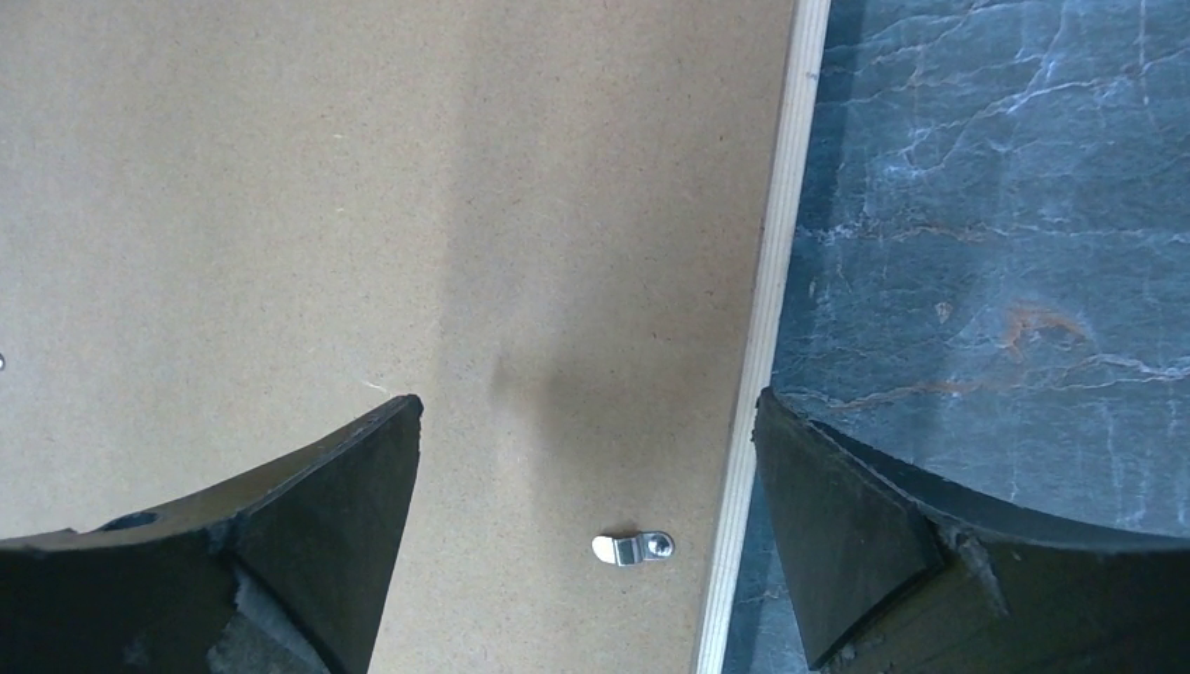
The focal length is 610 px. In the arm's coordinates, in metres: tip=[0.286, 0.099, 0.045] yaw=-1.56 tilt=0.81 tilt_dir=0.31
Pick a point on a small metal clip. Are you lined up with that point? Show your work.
Small metal clip: at (642, 548)
Spot straight below the gripper: (613, 387)
Error right in the picture ≈ 0.009 m
Error up in the picture ≈ -0.047 m
Picture right, in the arm's axes = (cos(yaw), sin(yaw)) = (cos(-1.56), sin(-1.56)) = (0.011, -1.000)
Picture up, in the arm's axes = (-sin(yaw), cos(yaw)) = (1.000, 0.011)
Move = error right × picture right + error up × picture up = 0.009 × (0.011, -1.000) + (-0.047) × (1.000, 0.011) = (-0.047, -0.010) m
Target = tip + move = (0.286, 0.099) + (-0.047, -0.010) = (0.239, 0.089) m
Length of the move = √((-0.047)² + (-0.010)²) = 0.048 m
Lined up (within 0.02 m)? 0.048 ≥ 0.02, so no
